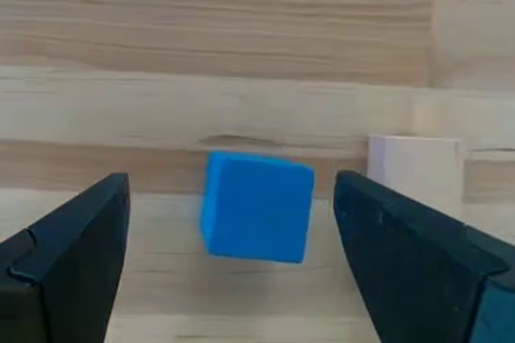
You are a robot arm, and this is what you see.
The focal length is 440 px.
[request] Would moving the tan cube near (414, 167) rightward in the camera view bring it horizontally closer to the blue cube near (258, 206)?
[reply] no
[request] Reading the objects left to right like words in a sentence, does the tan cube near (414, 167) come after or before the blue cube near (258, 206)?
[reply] after
